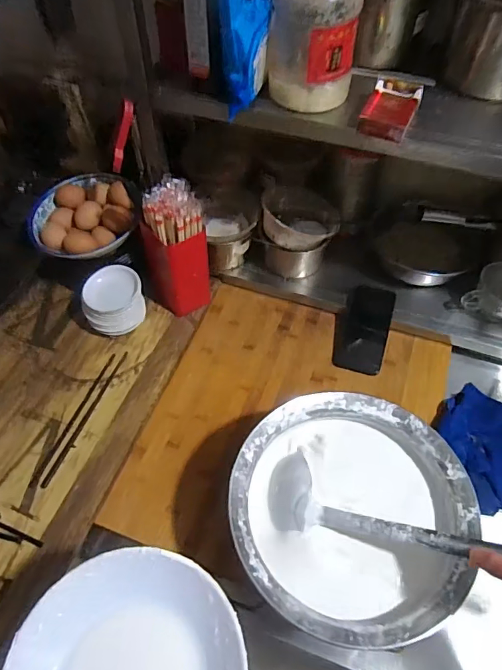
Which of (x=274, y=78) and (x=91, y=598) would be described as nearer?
(x=91, y=598)

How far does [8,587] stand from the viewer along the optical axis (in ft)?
1.87

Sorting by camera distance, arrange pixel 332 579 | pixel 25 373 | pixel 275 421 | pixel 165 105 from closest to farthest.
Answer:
pixel 332 579, pixel 275 421, pixel 165 105, pixel 25 373

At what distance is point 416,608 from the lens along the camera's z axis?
0.46 meters

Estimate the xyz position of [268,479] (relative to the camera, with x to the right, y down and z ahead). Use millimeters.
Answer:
(22, 183, 580)

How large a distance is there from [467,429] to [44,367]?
0.68m

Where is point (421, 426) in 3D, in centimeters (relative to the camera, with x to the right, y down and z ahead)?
(20.8, 11.2, 55.9)

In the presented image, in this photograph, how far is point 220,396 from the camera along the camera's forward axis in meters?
0.74

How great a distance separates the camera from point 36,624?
1.228ft

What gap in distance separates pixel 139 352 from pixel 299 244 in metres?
0.33

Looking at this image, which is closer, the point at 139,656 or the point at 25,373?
the point at 139,656

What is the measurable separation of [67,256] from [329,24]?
52.4 cm

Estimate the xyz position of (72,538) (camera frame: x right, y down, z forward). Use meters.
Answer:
(-0.236, 0.268, 0.603)

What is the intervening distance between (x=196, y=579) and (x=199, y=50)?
598 millimetres

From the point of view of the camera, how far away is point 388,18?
0.62 m

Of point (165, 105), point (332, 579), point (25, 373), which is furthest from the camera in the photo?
point (25, 373)

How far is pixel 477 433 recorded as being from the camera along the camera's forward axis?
69.2 cm

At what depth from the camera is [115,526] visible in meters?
0.63

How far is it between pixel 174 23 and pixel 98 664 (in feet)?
2.52

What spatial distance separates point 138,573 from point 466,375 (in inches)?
25.62

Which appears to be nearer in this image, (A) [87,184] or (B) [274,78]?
(B) [274,78]

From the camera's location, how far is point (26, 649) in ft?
1.20

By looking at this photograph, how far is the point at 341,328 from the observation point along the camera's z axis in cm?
80.9
